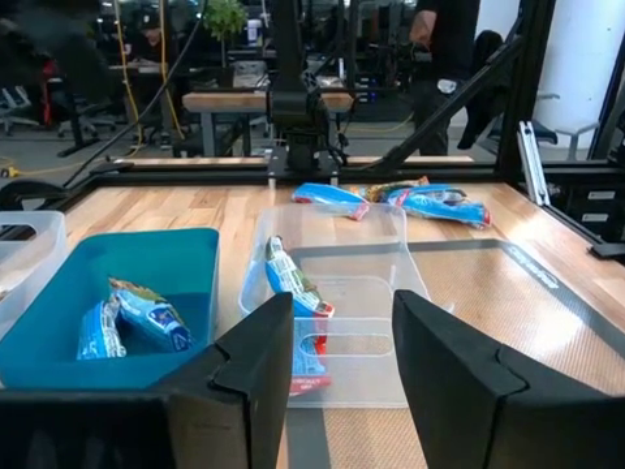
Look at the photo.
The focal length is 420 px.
Tell me the distance from the viewpoint to the spot at x=376, y=271. Give it in inches. Reply in plain English.
Answer: Maybe 18.5 in.
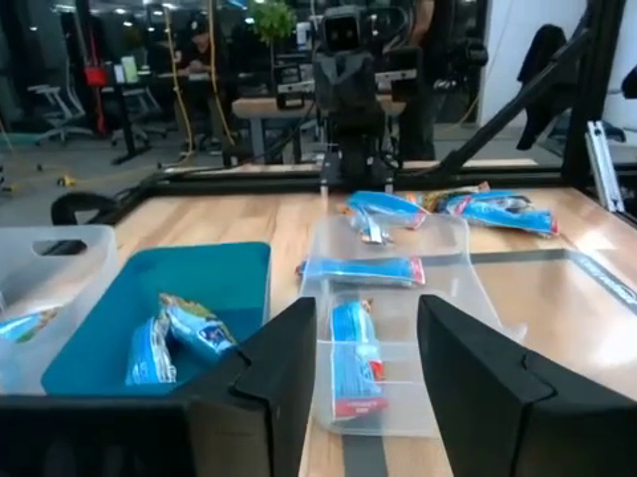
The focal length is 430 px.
Tell me the distance from the viewpoint to the spot at x=178, y=379. Give it in inches. Reply in plain English.
Answer: Maybe 12.8 in.
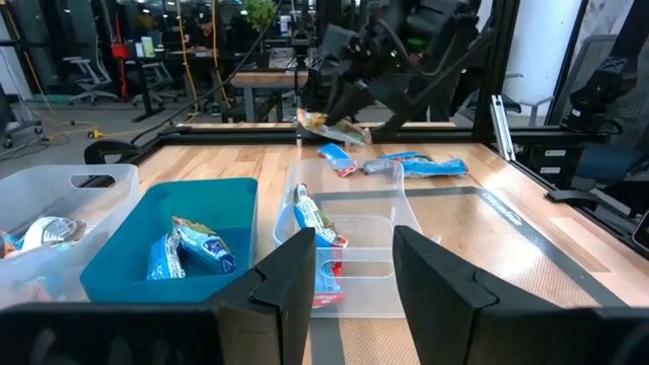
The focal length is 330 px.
Tell me the distance from the viewpoint to the spot at x=186, y=208. Give it in inches. Reply in plain English.
Answer: Maybe 16.1 in.
